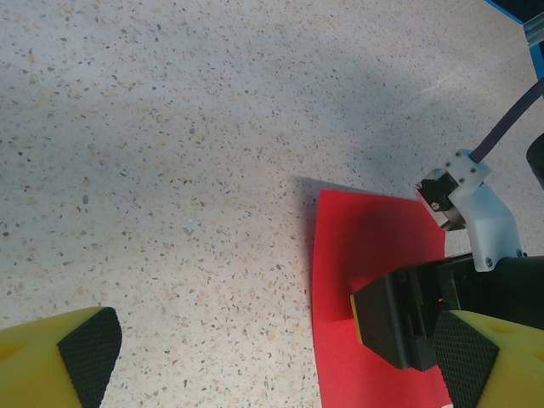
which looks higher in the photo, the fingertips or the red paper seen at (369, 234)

the red paper seen at (369, 234)

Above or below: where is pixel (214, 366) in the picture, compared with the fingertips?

below

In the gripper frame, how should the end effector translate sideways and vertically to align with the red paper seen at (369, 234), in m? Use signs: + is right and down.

(0.083, 0.087)

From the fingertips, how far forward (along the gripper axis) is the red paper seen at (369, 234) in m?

0.187

